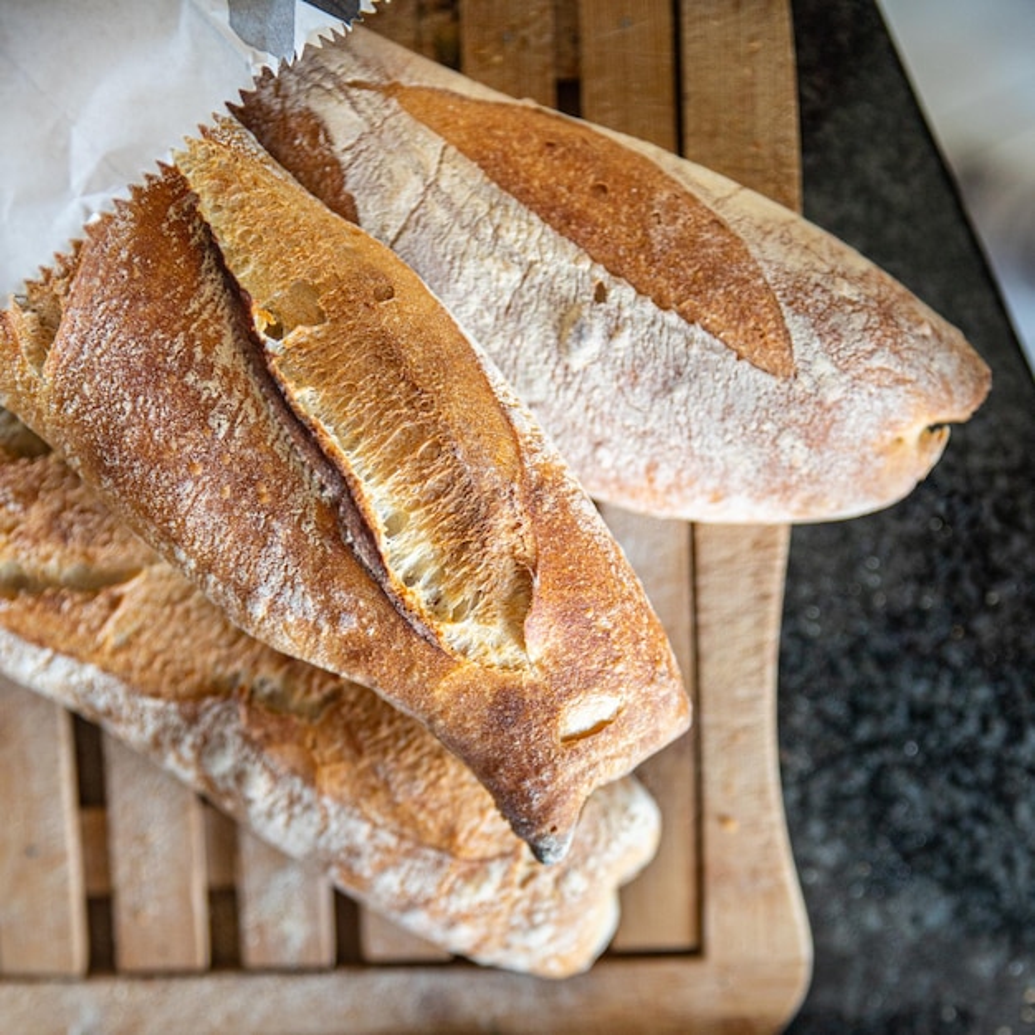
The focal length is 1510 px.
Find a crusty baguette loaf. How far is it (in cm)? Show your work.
Location: (632, 293)
Edge pixels: (262, 81), (930, 465)
Apparent size = sqrt((930 - 262)**2 + (465 - 81)**2) = 771 px
Physical size ~ 22.0 cm
Depth = focal length * physical size / apparent size = 1510 * 22.0 / 771 = 43.1 cm
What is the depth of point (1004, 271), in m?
0.50
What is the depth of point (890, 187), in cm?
50.6
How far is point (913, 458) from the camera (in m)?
0.45
